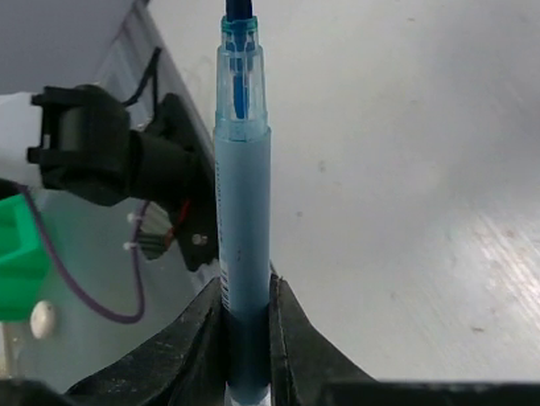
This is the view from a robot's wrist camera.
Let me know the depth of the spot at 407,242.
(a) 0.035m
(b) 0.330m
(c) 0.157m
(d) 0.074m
(b) 0.330m
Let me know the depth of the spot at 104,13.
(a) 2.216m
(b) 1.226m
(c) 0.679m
(c) 0.679m
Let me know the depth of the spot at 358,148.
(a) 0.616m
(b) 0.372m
(b) 0.372m
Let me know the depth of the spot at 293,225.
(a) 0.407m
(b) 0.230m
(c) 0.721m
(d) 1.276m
(a) 0.407m
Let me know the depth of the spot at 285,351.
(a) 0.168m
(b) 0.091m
(b) 0.091m
